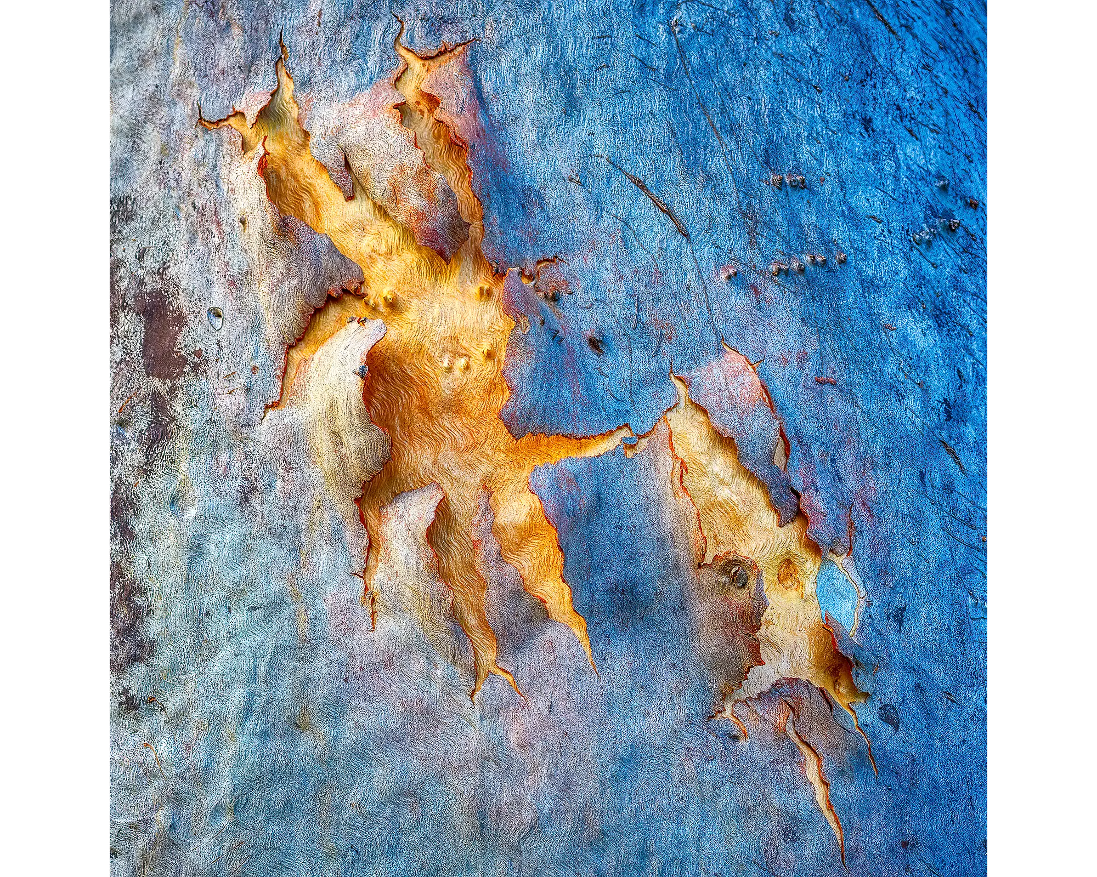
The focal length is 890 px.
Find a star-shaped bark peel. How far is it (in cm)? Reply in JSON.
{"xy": [427, 360], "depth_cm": 38.3}
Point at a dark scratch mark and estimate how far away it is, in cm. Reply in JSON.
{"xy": [652, 198], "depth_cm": 38.9}
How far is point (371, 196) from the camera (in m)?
0.392
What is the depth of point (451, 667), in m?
0.375
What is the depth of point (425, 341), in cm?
38.4
